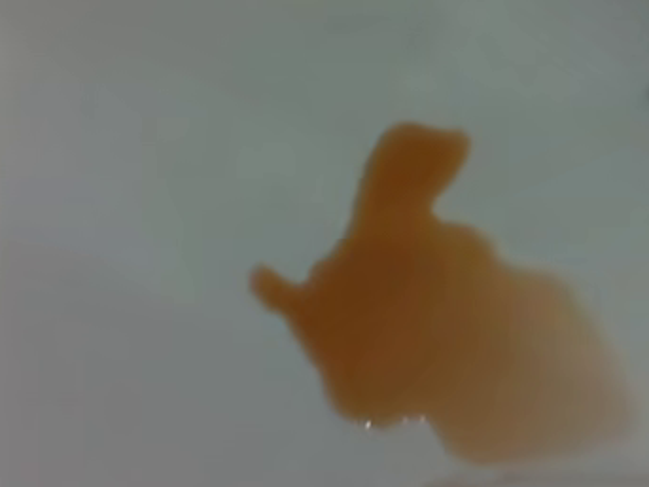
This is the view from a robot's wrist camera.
Q: What is the distance between the camera and the surface at column 638, row 216, in centimeters? Just the number.
A: 27
Q: Depth estimate for the surface at column 286, row 99, please. (in centimeters) Just the number.
A: 27
Q: What distance separates the surface at column 205, row 400 from the surface at column 99, row 254, in centimeters? Just the number.
A: 4
Q: What is the Euclidean distance between the surface at column 286, row 99 and the surface at column 638, row 216, in centimeters? Just the number.
A: 9
Q: From the camera, how far is the surface at column 536, row 311, in centimeters? Just the number.
A: 26
Q: Can you see whether the surface at column 205, row 400 or the surface at column 248, row 80 is farther from the camera?
A: surface at column 248, row 80
